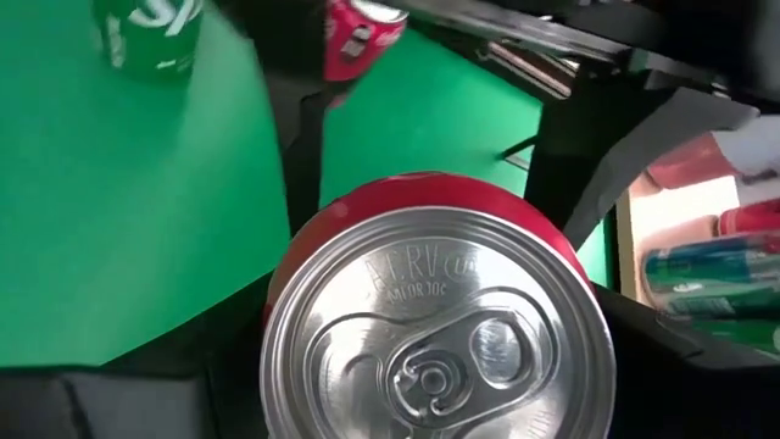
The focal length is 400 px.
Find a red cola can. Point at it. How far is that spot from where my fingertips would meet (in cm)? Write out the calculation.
Where the fingertips would meet: pixel (426, 282), depth ≈ 10.9 cm
Red cola can: pixel (436, 334), depth ≈ 6.6 cm
Ahead = object depth - fingertip depth = 6.6 - 10.9 = -4.3 cm
Right of the fingertips ≈ -0.2 cm
Down from the fingertips ≈ 0.1 cm
Straight-line distance = √(ahead² + right² + down²) = √((-4.3)² + (-0.2)² + 0.1²) = 4.3 cm
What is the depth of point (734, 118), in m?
0.105
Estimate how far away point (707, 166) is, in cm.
29.0
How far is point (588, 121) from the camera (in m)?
0.115
